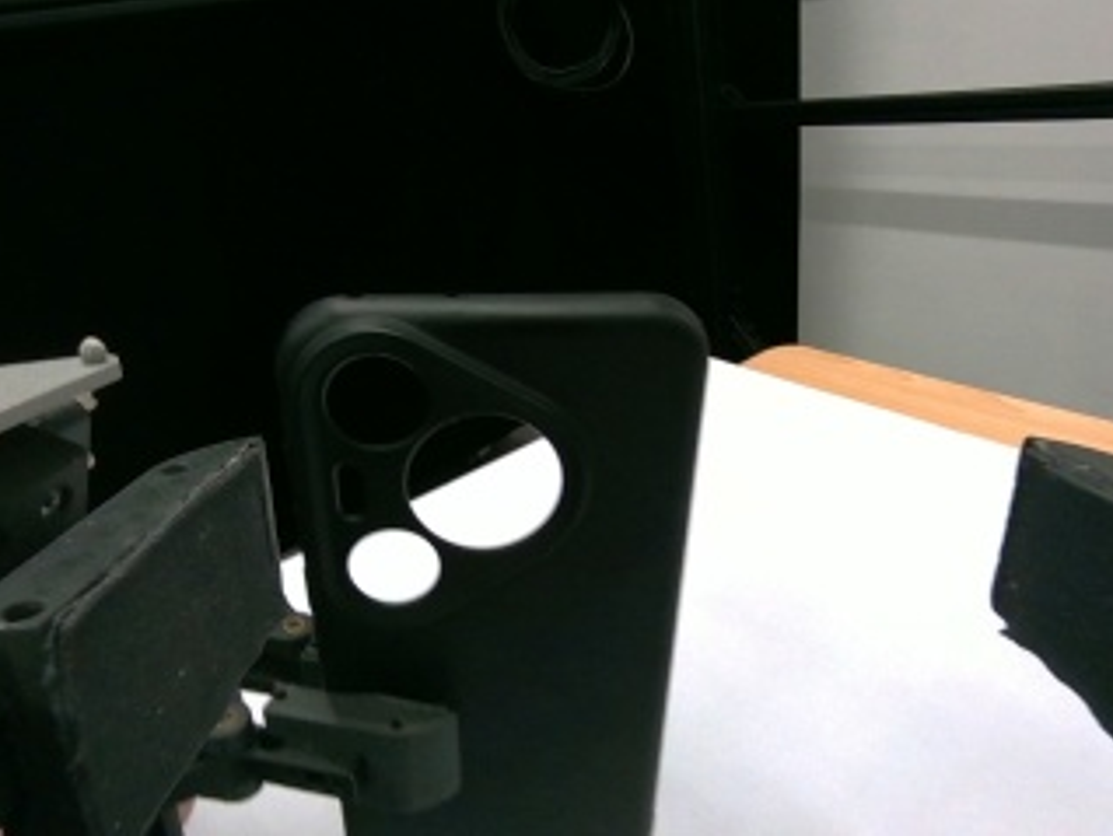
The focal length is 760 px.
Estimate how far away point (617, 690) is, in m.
0.160
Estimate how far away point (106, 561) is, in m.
0.064
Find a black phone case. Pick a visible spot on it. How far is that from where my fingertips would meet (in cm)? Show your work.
Where the fingertips would meet: pixel (625, 460), depth ≈ 11.2 cm
Black phone case: pixel (533, 641), depth ≈ 15.5 cm
Forward = object depth - fingertip depth = 15.5 - 11.2 = 4.3 cm
Right of the fingertips ≈ -1.5 cm
Down from the fingertips ≈ 3.9 cm
Distance = sqrt(forward^2 + right^2 + down^2) = sqrt(4.3^2 + (-1.5)^2 + 3.9^2) = 6.0 cm
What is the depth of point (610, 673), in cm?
15.8
